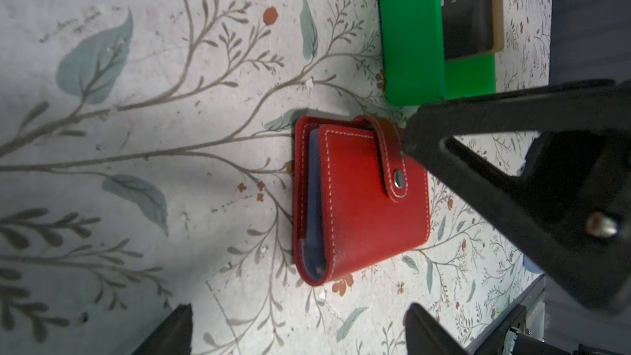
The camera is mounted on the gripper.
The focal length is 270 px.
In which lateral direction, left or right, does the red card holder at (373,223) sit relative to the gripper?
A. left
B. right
B.
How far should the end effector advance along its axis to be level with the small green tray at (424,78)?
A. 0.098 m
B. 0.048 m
A.
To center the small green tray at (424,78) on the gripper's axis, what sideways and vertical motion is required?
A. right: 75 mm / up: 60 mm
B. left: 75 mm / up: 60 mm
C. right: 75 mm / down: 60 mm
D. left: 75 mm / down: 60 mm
A.
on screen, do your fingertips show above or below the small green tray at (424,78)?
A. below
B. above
A.
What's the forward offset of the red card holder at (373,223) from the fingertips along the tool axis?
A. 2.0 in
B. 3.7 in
A.
